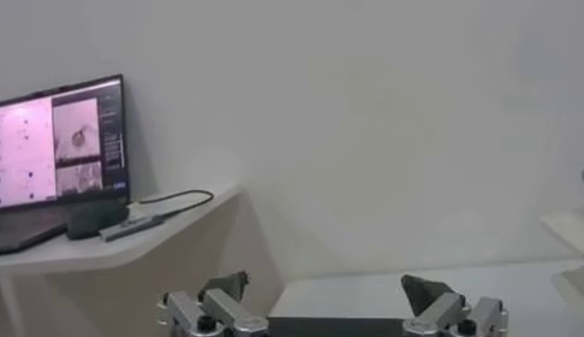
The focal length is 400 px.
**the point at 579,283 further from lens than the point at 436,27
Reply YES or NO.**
NO

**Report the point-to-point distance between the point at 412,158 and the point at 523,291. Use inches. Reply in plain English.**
Best guess: 10.9 in.

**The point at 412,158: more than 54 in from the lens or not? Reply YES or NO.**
NO

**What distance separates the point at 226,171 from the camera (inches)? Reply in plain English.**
It's 32.3 in away.

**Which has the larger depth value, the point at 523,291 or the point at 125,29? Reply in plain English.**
Probably the point at 125,29.

